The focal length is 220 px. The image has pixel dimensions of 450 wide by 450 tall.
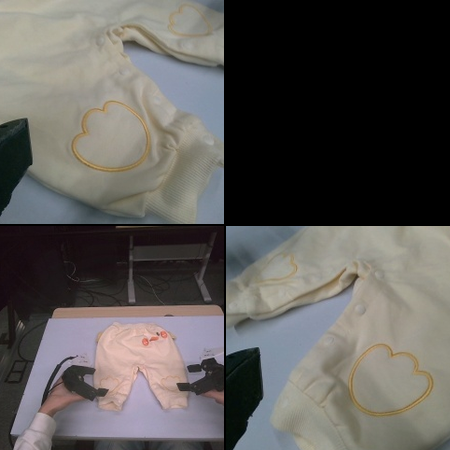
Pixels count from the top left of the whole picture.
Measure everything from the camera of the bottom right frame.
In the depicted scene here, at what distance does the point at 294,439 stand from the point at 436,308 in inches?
6.57

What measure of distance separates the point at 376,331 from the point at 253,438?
0.14m

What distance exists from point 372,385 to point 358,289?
110 millimetres

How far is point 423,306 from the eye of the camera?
20.8cm

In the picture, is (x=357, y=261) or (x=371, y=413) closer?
(x=371, y=413)

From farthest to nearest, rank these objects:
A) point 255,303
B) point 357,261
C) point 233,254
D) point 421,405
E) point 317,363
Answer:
point 233,254 > point 255,303 > point 357,261 > point 317,363 > point 421,405

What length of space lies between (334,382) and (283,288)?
0.16m

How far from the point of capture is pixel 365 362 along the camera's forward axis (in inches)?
7.68

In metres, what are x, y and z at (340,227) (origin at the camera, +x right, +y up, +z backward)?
(0.004, 0.164, -0.331)

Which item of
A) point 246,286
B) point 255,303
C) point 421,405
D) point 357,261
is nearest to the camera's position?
point 421,405

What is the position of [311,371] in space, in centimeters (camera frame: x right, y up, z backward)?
(-2.1, -2.8, -18.7)

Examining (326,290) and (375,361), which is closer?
(375,361)

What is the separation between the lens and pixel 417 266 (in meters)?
0.23

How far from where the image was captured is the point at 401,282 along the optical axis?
225 millimetres

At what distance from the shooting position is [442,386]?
0.535 ft

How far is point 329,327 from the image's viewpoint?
0.23 metres

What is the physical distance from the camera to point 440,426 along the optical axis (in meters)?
0.15

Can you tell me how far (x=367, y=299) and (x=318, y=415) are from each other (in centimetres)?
11.5

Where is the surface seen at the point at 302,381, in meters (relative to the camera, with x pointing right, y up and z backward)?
(-0.028, -0.035, -0.183)

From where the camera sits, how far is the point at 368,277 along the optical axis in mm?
230

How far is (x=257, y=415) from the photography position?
20.2 cm

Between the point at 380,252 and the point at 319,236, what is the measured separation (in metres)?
0.12

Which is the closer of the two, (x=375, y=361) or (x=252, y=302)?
(x=375, y=361)
